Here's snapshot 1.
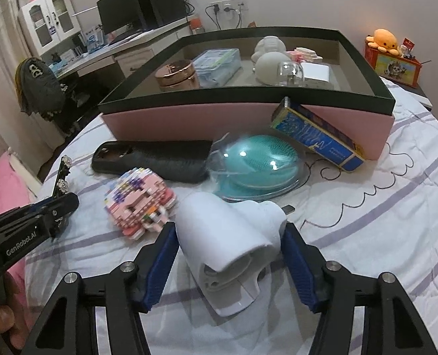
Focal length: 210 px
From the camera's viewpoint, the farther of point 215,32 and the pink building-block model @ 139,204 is point 215,32.
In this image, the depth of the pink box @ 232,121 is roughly 15.9 centimeters.
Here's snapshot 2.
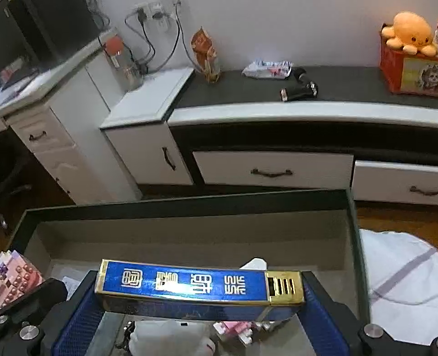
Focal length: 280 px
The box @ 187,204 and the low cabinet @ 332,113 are 74.8 centimeters apart.
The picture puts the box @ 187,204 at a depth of 19.0 centimeters.
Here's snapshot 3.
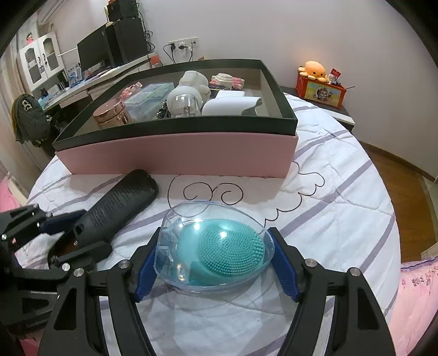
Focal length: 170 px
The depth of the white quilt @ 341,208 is 11.9 centimeters.
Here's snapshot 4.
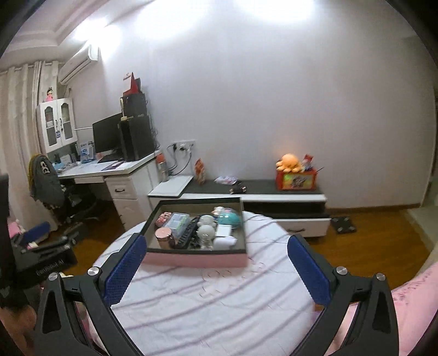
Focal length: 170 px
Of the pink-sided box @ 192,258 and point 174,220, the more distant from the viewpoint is point 174,220.
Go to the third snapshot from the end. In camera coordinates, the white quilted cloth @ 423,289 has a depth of 14.8 centimeters.
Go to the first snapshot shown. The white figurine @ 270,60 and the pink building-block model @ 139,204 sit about 20.0 centimeters from each other.
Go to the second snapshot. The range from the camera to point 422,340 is 12.3 centimeters.
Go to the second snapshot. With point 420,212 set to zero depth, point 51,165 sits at 18.3 centimeters.
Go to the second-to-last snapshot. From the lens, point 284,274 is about 7.7 centimeters away.
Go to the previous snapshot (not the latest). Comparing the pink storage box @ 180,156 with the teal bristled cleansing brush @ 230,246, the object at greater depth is the pink storage box.
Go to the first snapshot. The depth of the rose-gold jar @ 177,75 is 19.5 centimeters.
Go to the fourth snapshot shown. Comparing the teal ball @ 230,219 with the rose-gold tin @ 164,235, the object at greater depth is the teal ball.
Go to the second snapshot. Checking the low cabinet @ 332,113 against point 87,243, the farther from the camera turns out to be the low cabinet @ 332,113.
